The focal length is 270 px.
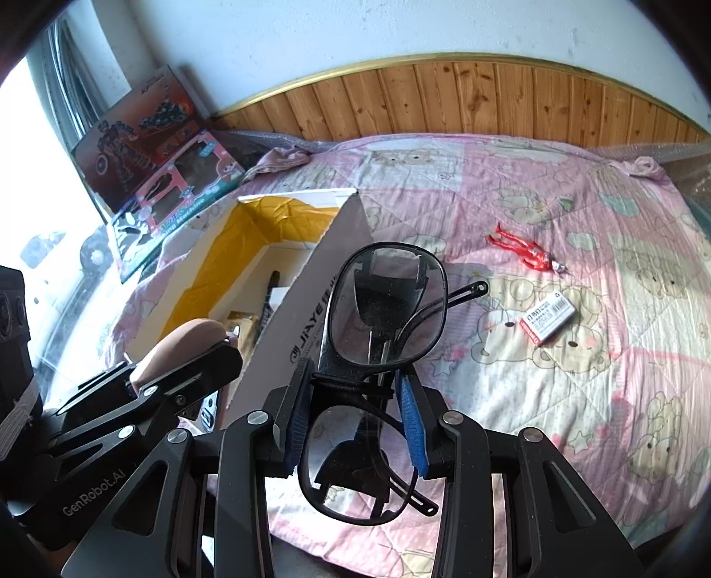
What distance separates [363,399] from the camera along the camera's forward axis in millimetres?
108

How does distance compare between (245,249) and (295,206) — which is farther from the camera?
(245,249)

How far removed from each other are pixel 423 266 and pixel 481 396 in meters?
0.195

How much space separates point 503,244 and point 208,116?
993 mm

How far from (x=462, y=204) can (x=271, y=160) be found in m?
0.515

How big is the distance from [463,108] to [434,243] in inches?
16.03

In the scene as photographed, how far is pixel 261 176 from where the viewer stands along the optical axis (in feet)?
2.258

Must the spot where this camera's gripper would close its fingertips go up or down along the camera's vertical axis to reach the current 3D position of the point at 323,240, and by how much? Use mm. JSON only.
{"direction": "up", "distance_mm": 90}

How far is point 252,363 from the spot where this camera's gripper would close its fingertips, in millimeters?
111

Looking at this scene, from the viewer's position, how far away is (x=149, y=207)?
647 mm

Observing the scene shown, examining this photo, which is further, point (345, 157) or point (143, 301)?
point (345, 157)

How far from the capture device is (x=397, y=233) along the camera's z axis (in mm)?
424

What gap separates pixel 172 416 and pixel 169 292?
31.1cm

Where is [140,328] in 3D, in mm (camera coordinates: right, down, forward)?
(-287, 46, 288)

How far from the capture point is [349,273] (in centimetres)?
13.0

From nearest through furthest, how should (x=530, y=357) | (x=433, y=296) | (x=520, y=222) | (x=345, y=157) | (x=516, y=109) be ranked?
1. (x=433, y=296)
2. (x=530, y=357)
3. (x=520, y=222)
4. (x=516, y=109)
5. (x=345, y=157)

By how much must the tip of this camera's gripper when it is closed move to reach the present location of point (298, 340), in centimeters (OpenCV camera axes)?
(-5.2, 0.8, 12.8)

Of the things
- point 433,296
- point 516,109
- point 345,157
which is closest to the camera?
point 433,296

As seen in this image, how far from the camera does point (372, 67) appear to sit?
48.5 centimetres

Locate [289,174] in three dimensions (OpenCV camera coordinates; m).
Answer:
(-0.169, -0.329, 0.685)

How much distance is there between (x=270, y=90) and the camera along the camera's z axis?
610 mm

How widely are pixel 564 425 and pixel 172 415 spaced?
32.1 centimetres

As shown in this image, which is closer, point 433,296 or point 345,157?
point 433,296

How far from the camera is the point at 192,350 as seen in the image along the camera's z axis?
11.4 centimetres

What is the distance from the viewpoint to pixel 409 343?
122 millimetres

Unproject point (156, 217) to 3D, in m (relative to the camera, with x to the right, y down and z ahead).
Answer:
(-0.575, -0.226, 0.634)

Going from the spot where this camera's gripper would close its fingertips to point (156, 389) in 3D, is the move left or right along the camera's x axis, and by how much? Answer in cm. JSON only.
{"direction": "left", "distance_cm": 7.9}
